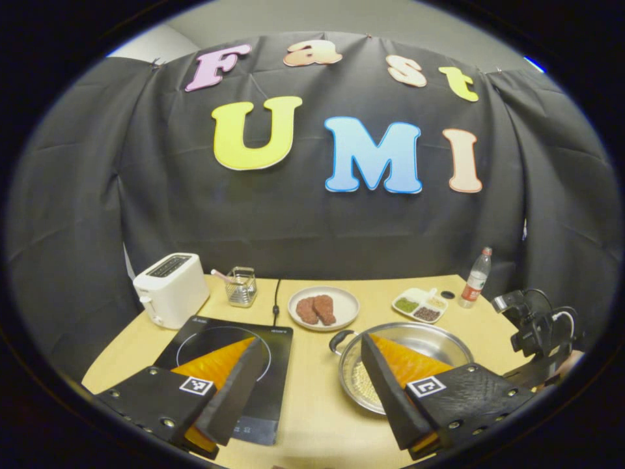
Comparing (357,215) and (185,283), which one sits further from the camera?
(357,215)

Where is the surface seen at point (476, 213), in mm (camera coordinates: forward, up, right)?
(741, 114, 754)

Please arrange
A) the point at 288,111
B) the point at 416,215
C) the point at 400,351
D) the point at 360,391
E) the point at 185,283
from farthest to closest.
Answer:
the point at 416,215 → the point at 288,111 → the point at 185,283 → the point at 360,391 → the point at 400,351

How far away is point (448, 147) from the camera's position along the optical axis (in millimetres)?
664

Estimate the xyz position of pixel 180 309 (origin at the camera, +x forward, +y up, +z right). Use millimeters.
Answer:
(451, -230, -362)

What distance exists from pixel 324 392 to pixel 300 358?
118mm

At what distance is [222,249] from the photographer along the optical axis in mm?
777

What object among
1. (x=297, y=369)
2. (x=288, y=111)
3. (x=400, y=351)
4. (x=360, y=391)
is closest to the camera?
(x=400, y=351)

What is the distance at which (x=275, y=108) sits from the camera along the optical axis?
0.635 meters

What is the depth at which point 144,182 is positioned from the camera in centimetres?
68.4

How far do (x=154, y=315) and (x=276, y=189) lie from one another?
2.022 ft

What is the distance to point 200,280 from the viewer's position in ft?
1.913

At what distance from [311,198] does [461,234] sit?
0.693 metres

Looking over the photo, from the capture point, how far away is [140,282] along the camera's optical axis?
39.5 centimetres

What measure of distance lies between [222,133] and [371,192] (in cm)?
62.2

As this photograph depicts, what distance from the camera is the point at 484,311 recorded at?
489 millimetres

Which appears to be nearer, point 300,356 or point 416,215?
point 300,356

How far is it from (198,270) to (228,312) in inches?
6.92

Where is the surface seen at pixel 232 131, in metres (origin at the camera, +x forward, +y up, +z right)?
(0.656, 0.440, -0.302)

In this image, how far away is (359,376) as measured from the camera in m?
0.302

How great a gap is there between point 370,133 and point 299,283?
685mm

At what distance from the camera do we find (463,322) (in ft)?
1.516

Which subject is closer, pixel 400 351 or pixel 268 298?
pixel 400 351
